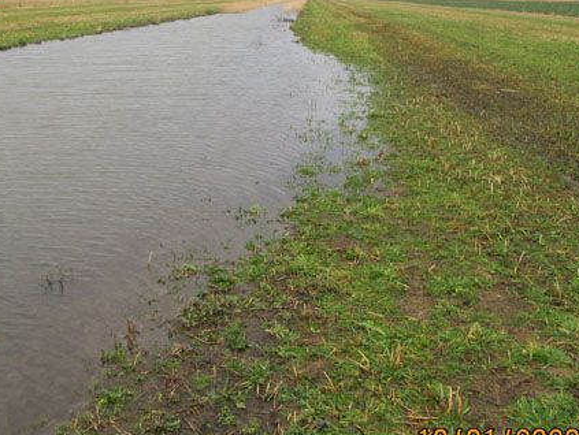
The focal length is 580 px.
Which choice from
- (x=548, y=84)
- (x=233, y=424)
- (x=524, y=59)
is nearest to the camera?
(x=233, y=424)

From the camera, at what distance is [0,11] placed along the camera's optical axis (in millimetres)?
66408

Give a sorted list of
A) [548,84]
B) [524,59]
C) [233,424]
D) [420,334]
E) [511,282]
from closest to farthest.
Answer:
[233,424]
[420,334]
[511,282]
[548,84]
[524,59]

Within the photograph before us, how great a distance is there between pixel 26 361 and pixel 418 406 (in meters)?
3.77

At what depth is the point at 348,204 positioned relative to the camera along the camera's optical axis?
1054 cm

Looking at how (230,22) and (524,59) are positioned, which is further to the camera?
(230,22)

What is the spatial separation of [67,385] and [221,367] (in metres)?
1.51

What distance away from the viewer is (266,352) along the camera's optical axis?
632 cm

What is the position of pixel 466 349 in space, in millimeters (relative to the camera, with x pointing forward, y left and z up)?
(6480, -1755, -1309)

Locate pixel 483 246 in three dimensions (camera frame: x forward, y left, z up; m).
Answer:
(8.97, -2.73, -0.37)

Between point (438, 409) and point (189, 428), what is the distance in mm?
2193

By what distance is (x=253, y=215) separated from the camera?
9.96m

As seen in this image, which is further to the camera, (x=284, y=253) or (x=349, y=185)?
(x=349, y=185)

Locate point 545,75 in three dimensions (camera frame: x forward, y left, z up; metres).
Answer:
(25.15, -10.38, 5.93)

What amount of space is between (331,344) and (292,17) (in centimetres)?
7581

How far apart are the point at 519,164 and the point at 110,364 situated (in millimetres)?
10041

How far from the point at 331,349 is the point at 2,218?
232 inches

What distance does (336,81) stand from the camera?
2426 centimetres

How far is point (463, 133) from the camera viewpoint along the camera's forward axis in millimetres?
15423

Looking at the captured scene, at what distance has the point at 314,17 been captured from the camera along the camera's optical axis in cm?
6964

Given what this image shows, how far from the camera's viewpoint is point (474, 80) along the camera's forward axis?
81.0ft

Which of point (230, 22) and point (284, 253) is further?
point (230, 22)

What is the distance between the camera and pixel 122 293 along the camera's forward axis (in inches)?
284
